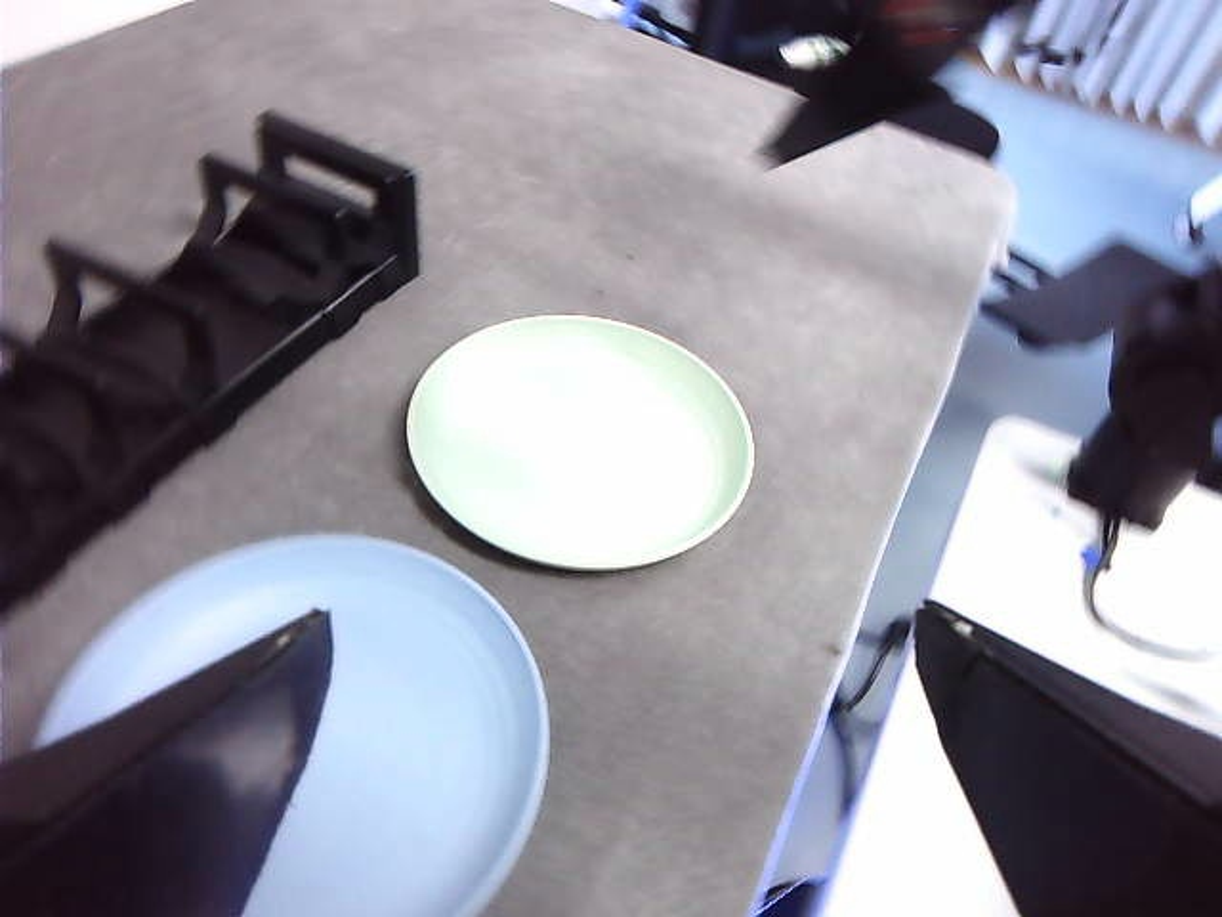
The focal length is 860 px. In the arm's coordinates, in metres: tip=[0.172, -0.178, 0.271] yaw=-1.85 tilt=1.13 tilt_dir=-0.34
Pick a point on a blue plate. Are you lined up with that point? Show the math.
Blue plate: pixel (394, 719)
Where the gripper would land if lowered straight down: below the picture
Gap right in the picture ≈ -0.076 m
Gap up in the picture ≈ 0.115 m
Picture right, in the arm's axes = (cos(yaw), sin(yaw)) = (cos(-1.85), sin(-1.85)) = (-0.276, -0.961)
Picture up, in the arm's axes = (-sin(yaw), cos(yaw)) = (0.961, -0.276)
Move = gap right × picture right + gap up × picture up = -0.076 × (-0.276, -0.961) + 0.115 × (0.961, -0.276) = (0.131, 0.041) m
Target = tip + move = (0.172, -0.178) + (0.131, 0.041) = (0.303, -0.137) m
Length of the move = √(0.131² + 0.041²) = 0.137 m
Lined up (within 0.02 m)? 0.137 ≥ 0.02, so no
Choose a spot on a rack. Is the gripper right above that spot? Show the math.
Rack: pixel (182, 316)
Where the gripper would land if lowered straight down: below the picture
Gap right in the picture ≈ -0.209 m
Gap up in the picture ≈ 0.294 m
Picture right, in the arm's axes = (cos(yaw), sin(yaw)) = (cos(-1.85), sin(-1.85)) = (-0.276, -0.961)
Picture up, in the arm's axes = (-sin(yaw), cos(yaw)) = (0.961, -0.276)
Move = gap right × picture right + gap up × picture up = -0.209 × (-0.276, -0.961) + 0.294 × (0.961, -0.276) = (0.340, 0.120) m
Target = tip + move = (0.172, -0.178) + (0.340, 0.120) = (0.512, -0.058) m
Length of the move = √(0.340² + 0.120²) = 0.361 m
Lined up (within 0.02 m)? 0.361 ≥ 0.02, so no
